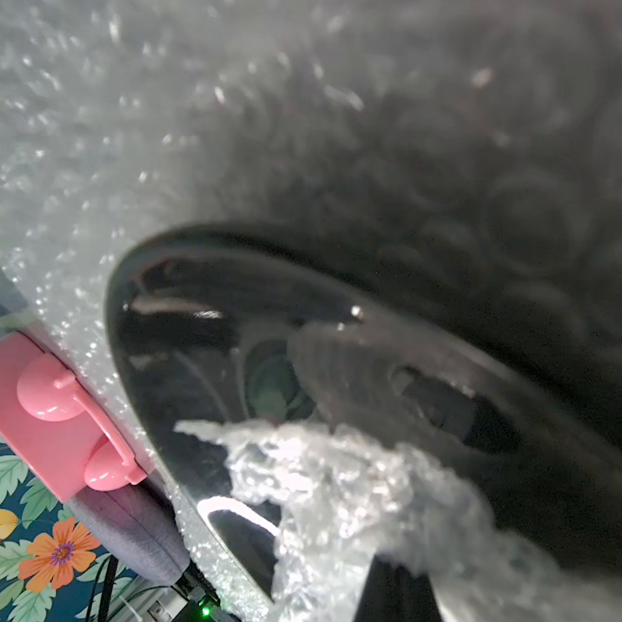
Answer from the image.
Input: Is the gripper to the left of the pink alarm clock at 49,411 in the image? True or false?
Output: False
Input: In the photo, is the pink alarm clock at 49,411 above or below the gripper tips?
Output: Above.
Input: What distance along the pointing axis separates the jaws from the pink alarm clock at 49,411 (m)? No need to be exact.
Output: Approximately 0.14m.
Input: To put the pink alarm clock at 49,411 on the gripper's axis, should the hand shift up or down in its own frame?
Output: Down.
